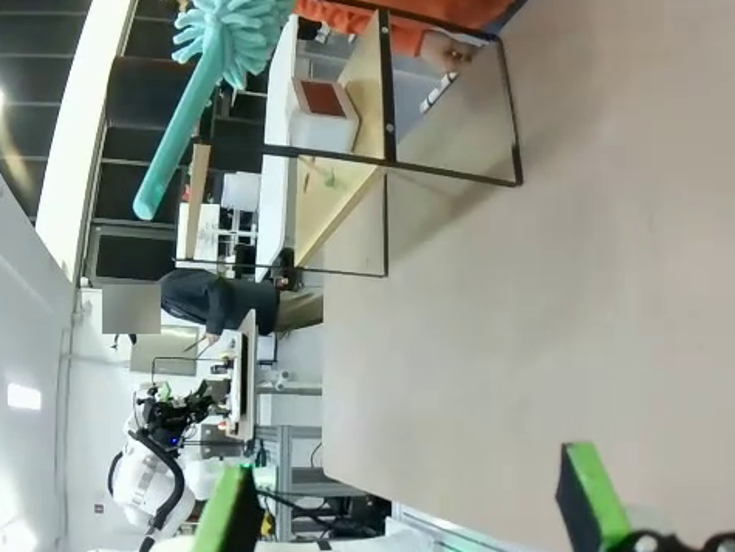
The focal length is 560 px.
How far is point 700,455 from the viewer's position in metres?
0.338

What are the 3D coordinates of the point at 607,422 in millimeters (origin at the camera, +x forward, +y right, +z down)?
(435, 203, 120)

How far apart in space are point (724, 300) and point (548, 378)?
0.705ft

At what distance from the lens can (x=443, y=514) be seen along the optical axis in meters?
0.684

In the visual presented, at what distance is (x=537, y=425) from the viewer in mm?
526

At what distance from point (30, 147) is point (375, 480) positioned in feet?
20.518

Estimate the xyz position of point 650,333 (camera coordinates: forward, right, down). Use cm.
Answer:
(40.1, 22.1, 4.2)

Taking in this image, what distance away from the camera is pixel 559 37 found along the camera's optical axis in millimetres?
520

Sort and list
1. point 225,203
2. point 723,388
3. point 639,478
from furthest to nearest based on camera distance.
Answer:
point 225,203 → point 639,478 → point 723,388

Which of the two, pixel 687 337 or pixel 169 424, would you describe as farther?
pixel 169 424

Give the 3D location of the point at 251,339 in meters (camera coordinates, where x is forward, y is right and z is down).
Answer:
(2.439, -0.511, 0.278)

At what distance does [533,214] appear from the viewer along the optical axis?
1.851 feet

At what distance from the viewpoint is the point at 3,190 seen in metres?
3.501

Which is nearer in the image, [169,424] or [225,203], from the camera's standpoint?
[169,424]

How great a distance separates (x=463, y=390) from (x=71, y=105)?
6.672 m

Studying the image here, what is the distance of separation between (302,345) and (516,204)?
12.833ft

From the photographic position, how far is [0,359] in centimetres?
367.6

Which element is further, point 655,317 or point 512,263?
point 512,263

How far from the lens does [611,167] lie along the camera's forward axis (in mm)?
454

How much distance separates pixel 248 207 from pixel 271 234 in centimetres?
335.2

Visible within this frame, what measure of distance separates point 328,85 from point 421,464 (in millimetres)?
519

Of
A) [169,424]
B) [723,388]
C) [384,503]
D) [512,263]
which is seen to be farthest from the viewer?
[384,503]

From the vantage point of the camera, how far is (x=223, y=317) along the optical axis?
8.748 feet
